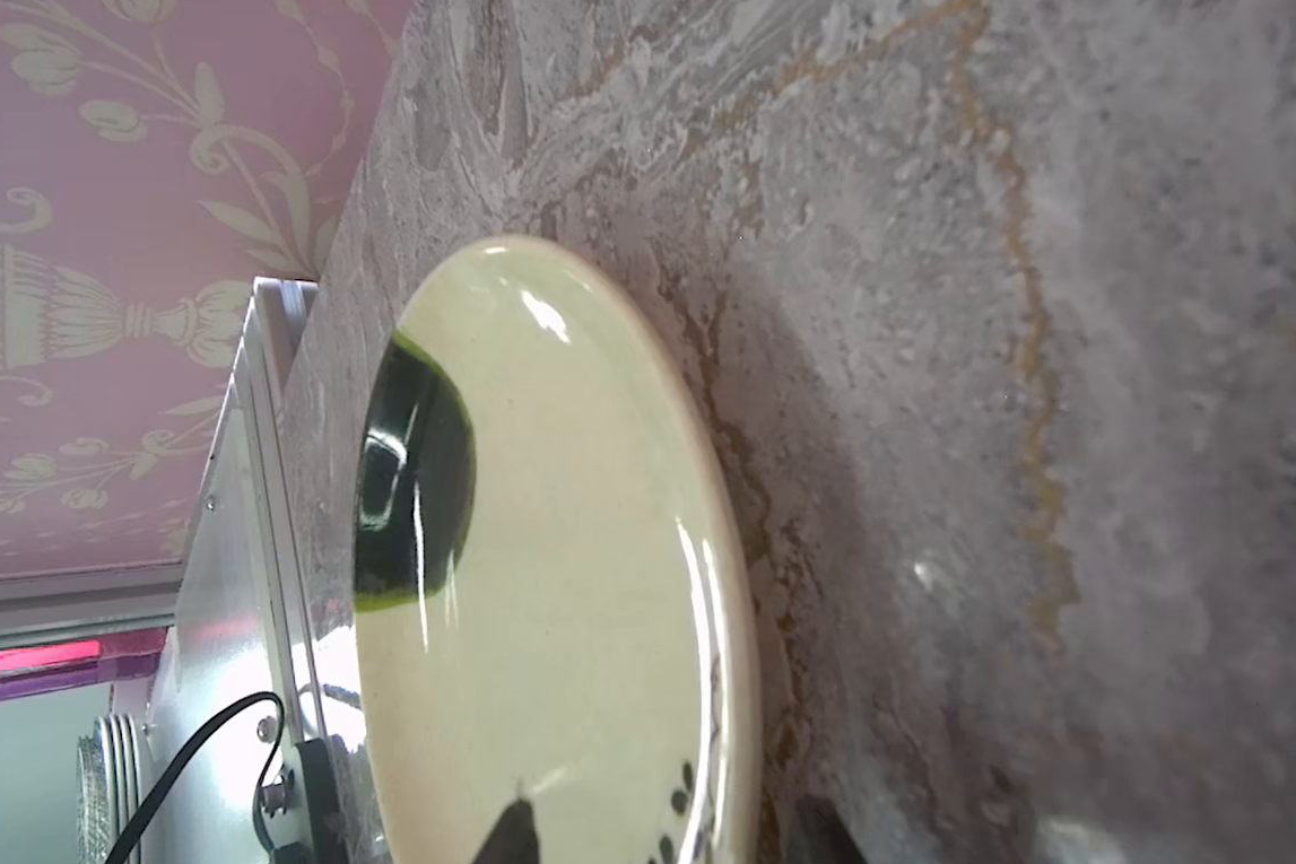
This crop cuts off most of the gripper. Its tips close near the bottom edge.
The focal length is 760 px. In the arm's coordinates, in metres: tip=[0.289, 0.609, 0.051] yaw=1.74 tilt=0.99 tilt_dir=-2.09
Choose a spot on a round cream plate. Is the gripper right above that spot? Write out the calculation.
Round cream plate: pixel (553, 607)
Spot straight below the gripper: (807, 780)
Gap right in the image ≈ -0.064 m
Gap up in the image ≈ 0.018 m
Image right, in the arm's axes = (cos(yaw), sin(yaw)) = (cos(1.74), sin(1.74)) = (-0.168, 0.986)
Image up, in the arm's axes = (-sin(yaw), cos(yaw)) = (-0.986, -0.168)
Move = gap right * image right + gap up * image up = -0.064 * (-0.168, 0.986) + 0.018 * (-0.986, -0.168) = (-0.007, -0.066) m
Target = tip + move = (0.289, 0.609) + (-0.007, -0.066) = (0.282, 0.543) m
Length of the move = sqrt((-0.007)^2 + (-0.066)^2) = 0.066 m
Lined up (within 0.02 m)? 0.066 >= 0.02, so no
